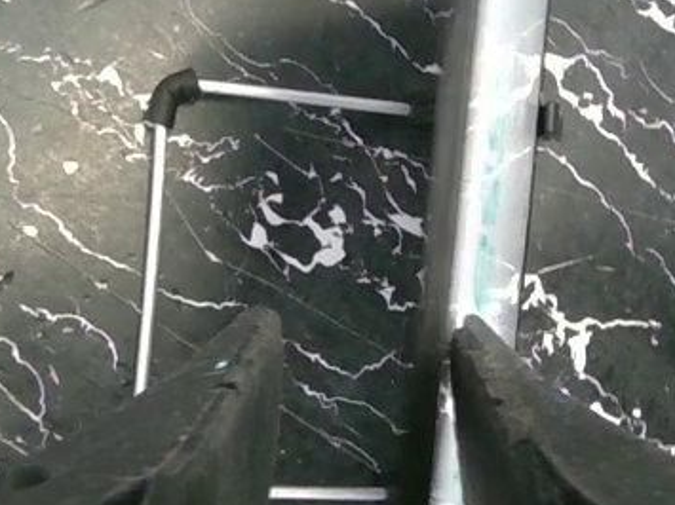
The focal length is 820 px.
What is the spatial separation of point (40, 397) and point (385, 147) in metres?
0.163

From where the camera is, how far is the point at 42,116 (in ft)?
0.976

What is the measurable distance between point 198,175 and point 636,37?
0.223 meters

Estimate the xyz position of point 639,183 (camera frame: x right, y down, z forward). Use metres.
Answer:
(0.145, -0.033, 0.386)

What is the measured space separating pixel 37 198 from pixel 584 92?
0.242 m

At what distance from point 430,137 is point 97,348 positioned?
0.159 meters

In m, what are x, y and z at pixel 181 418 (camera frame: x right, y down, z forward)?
(-0.017, 0.018, 0.092)

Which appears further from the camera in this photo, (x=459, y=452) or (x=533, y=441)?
(x=459, y=452)

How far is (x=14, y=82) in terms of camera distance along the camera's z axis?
29.5cm

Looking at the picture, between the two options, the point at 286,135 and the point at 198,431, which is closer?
the point at 198,431

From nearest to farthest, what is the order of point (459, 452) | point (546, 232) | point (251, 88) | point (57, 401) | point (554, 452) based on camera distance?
point (554, 452) → point (459, 452) → point (57, 401) → point (251, 88) → point (546, 232)

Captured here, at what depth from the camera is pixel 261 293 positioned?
32.3 cm

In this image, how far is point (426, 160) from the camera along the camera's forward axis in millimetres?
348

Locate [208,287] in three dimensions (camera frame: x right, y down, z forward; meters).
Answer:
(-0.049, 0.013, 0.316)

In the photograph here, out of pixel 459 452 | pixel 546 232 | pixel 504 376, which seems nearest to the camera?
pixel 504 376

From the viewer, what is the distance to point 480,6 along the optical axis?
0.475ft

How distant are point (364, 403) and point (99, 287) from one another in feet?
0.372

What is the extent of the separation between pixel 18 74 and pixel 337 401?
172 mm

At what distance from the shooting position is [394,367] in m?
0.341

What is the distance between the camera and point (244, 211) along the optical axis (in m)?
0.321

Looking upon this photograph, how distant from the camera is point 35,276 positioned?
296mm

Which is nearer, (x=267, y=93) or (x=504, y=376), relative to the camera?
(x=504, y=376)

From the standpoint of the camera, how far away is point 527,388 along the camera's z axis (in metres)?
0.103
